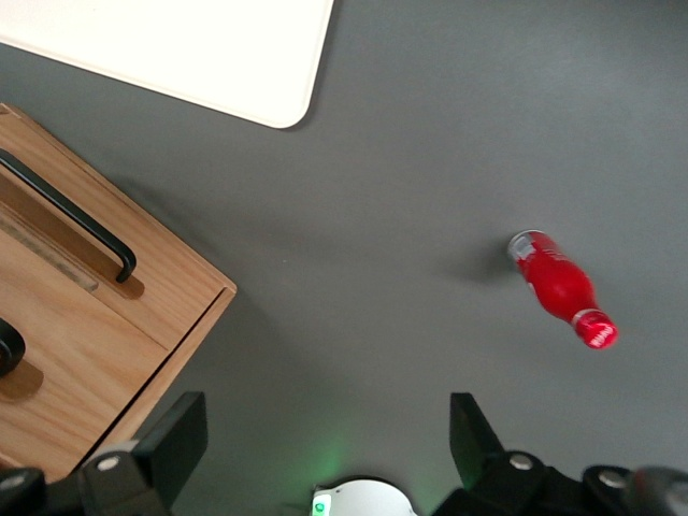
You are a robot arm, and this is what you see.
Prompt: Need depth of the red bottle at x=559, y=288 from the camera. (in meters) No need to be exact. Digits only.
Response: 0.38

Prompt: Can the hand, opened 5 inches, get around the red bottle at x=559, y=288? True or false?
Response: True

